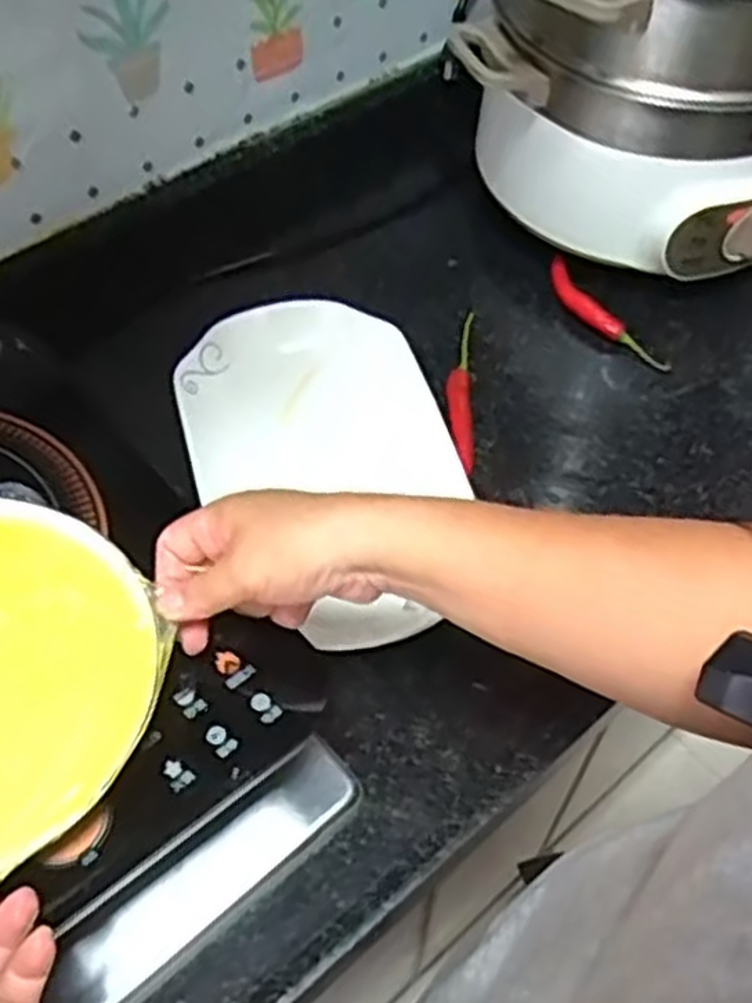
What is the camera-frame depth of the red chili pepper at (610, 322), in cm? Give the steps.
Opposite edges: (552, 259), (664, 372)
Actual span across the line of sight ≈ 13.0 cm
Span in pixels = √((664 − 552)² + (372 − 259)²) = 159 px
Focal length ≈ 940 px
Distance from the camera = focal length × actual span / span in pixels = 940 × 13.0 / 159 = 76.9 cm
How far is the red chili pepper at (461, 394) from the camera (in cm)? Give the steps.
Opposite edges: (465, 315), (466, 475)
Actual span across the line of sight ≈ 12.2 cm
Span in pixels = √((466 − 465)² + (475 − 315)²) = 160 px
Distance from the camera = focal length × actual span / span in pixels = 940 × 12.2 / 160 = 71.7 cm
